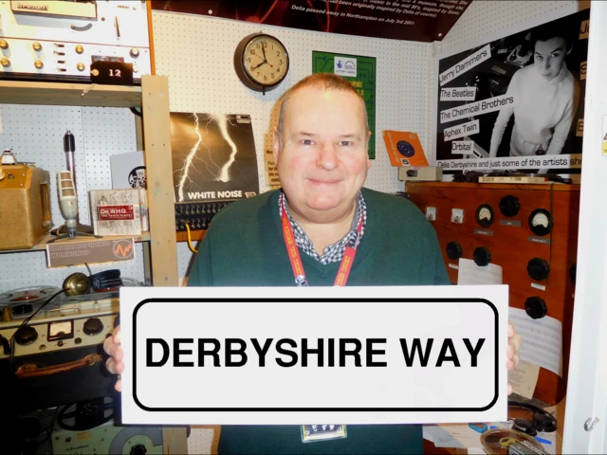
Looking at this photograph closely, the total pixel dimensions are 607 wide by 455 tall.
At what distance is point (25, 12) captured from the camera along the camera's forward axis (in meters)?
1.33

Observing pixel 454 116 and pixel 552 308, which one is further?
pixel 454 116

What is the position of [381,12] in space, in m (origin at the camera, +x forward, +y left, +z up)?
(2.22, -0.45, 1.24)

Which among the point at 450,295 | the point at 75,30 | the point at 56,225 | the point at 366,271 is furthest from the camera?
the point at 56,225

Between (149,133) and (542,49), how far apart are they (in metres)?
1.79

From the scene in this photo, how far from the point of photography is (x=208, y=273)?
125 cm

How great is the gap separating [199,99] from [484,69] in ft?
5.06

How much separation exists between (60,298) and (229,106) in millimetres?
1219

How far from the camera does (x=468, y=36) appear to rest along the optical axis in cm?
227

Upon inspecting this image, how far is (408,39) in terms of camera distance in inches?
95.6

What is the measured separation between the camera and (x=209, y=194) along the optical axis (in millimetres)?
1868

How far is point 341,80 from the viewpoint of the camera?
45.4 inches

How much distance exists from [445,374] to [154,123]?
1260mm

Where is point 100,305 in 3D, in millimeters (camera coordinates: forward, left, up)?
(1515, 802, -308)

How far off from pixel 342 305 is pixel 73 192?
4.15ft

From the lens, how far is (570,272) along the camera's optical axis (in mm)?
1486

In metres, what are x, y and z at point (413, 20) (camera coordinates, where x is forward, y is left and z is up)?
(2.32, -0.66, 1.25)

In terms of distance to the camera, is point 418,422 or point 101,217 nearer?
point 418,422

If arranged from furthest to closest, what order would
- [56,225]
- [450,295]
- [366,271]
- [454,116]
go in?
[454,116] → [56,225] → [366,271] → [450,295]

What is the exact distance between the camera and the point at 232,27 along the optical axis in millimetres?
2023

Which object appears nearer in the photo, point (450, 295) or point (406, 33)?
point (450, 295)

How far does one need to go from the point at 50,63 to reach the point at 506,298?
1630mm

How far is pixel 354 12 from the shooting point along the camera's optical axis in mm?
2176
